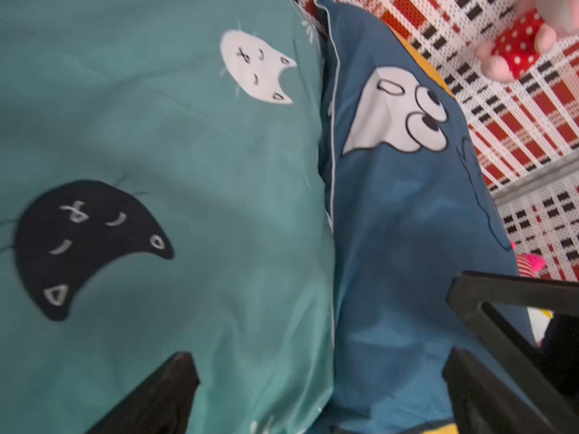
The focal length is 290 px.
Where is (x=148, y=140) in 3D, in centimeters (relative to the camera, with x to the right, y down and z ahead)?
(-9.3, -4.9, 20.4)

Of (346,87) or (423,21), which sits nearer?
(346,87)

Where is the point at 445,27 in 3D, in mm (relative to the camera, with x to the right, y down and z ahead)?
(283, -321, 487)

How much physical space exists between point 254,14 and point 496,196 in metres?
0.810

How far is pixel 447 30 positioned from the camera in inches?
19.38

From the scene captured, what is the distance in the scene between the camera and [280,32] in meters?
0.364

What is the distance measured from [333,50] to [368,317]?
1.158 ft

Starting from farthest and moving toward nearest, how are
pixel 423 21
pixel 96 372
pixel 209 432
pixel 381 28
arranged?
pixel 423 21 → pixel 381 28 → pixel 209 432 → pixel 96 372

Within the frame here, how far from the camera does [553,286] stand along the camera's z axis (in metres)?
0.117

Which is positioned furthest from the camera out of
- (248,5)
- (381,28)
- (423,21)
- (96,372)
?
(423,21)

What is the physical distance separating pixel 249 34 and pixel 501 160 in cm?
71.6

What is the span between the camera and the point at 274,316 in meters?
0.210

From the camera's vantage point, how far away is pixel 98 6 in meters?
0.236

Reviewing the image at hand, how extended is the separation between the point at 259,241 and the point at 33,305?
0.120m

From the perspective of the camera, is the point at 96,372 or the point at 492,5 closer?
the point at 96,372

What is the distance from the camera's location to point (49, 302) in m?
0.150

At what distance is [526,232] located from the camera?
0.725 m

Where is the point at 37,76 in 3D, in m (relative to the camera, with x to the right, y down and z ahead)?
(-0.150, -0.080, 0.187)

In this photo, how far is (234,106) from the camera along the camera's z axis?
10.60 inches

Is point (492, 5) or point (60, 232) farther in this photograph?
point (492, 5)

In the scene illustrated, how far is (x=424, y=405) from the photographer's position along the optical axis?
215mm

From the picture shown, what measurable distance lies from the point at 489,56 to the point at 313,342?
515 millimetres

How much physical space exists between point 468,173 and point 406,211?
13.5 cm
